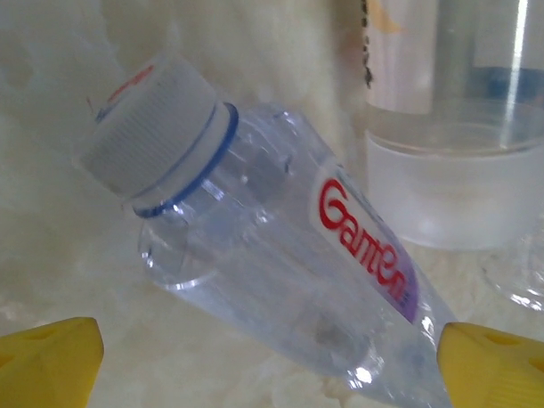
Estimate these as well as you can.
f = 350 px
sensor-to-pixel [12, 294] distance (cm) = 10.2
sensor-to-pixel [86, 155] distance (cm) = 6.3
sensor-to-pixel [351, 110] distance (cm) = 13.2
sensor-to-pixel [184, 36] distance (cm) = 9.7
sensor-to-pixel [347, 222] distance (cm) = 8.4
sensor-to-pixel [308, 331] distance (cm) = 9.3
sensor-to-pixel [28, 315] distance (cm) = 10.6
